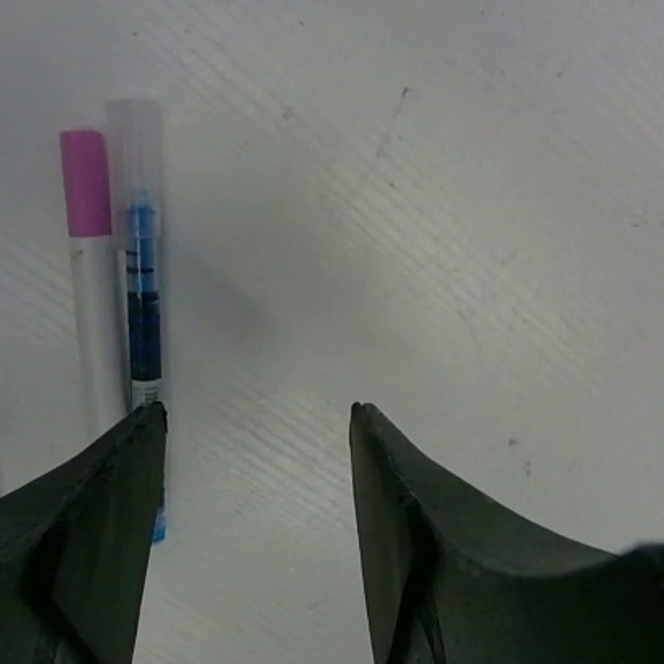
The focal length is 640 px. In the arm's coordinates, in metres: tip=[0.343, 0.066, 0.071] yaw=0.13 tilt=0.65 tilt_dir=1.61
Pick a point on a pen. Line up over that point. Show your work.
Pen: pixel (84, 150)
Going straight down, the gripper lands at: (261, 350)
Gap right in the image ≈ -0.051 m
Gap up in the image ≈ 0.062 m
Image right, in the arm's axes = (cos(yaw), sin(yaw)) = (cos(0.13), sin(0.13)) = (0.992, 0.130)
Image up, in the arm's axes = (-sin(yaw), cos(yaw)) = (-0.130, 0.992)
Move = gap right · image right + gap up · image up = -0.051 · (0.992, 0.130) + 0.062 · (-0.130, 0.992) = (-0.059, 0.055) m
New position = tip + move = (0.343, 0.066) + (-0.059, 0.055) = (0.284, 0.121) m
Length of the move = √((-0.059)² + 0.055²) = 0.081 m
Lined up before moving (within 0.02 m)? 0.081 ≥ 0.02, so no
